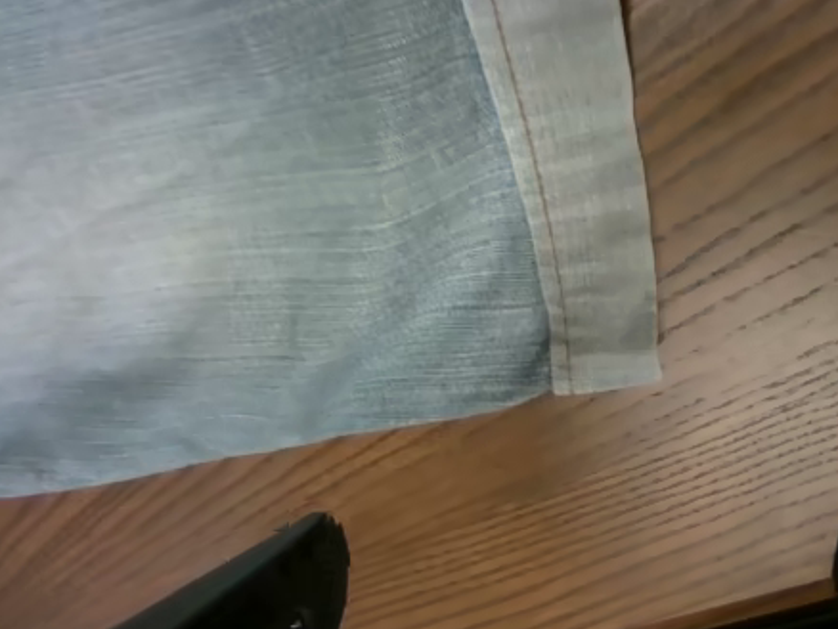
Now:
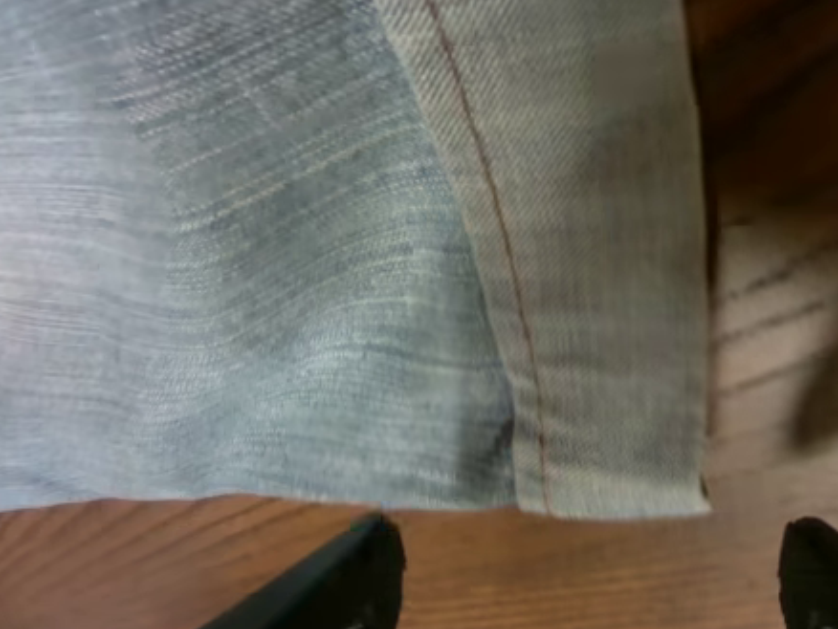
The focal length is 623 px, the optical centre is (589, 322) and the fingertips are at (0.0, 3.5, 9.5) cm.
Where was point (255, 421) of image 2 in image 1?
[365, 372]
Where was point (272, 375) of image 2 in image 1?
[389, 332]
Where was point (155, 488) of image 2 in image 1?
[280, 435]
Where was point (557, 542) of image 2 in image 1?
[558, 455]
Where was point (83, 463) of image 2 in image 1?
[230, 419]
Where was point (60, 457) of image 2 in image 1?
[213, 416]
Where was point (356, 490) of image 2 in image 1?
[437, 410]
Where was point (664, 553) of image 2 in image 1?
[629, 453]
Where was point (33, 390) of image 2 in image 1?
[219, 357]
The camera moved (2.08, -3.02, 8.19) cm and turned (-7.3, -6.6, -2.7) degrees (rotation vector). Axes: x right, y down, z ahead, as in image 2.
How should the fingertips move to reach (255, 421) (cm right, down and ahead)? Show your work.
In image 1: (365, 372)
Lens distortion: small
With the camera's turn undone = (365, 372) rotated by (7.3, 6.6, 2.7) degrees = (443, 284)
Disparity in x = 443 − 255 = 188 px
Pixels from centre = 443 − 589 = -146 px
Depth = (focal length × move right − pixels from centre × move ahead) ÷ disparity = (623 × 2.08 − (-146) × 8.19) ÷ 188 = (1295.84 − (-1195.74)) ÷ 188 = 2491.58 ÷ 188 = 13.3 cm
Right of the camera = (x − centre x) × depth ÷ focal length = (255 − 589) × 13.3 ÷ 623 = -7.1 cm
Down from the camera = (y − centre y) × depth ÷ focal length = (421 − 322) × 13.3 ÷ 623 = 2.1 cm
Offset = (right, down, depth) − fingertips = (-7.1, 2.1, 13.3) − (0.0, 3.5, 9.5) = (-7.1, -1.4, 3.8) cm
Would the fingertips close on that exact spot? no
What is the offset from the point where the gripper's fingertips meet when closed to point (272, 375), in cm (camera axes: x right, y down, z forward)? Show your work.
In image 1: (389, 332)
Lens distortion: small
With the camera's turn undone = (389, 332) rotated by (7.3, 6.6, 2.7) degrees = (466, 246)
Disparity in x = 466 − 272 = 194 px
Pixels from centre = 466 − 589 = -123 px
Depth = (focal length × move right − pixels from centre × move ahead) ÷ disparity = (623 × 2.08 − (-123) × 8.19) ÷ 194 = (1295.84 − (-1007.37)) ÷ 194 = 2303.21 ÷ 194 = 11.9 cm
Right of the camera = (x − centre x) × depth ÷ focal length = (272 − 589) × 11.9 ÷ 623 = -6.1 cm
Down from the camera = (y − centre y) × depth ÷ focal length = (375 − 322) × 11.9 ÷ 623 = 1.0 cm
Offset = (right, down, depth) − fingertips = (-6.1, 1.0, 11.9) − (0.0, 3.5, 9.5) = (-6.1, -2.5, 2.4) cm
Would the fingertips close on that exact spot? no
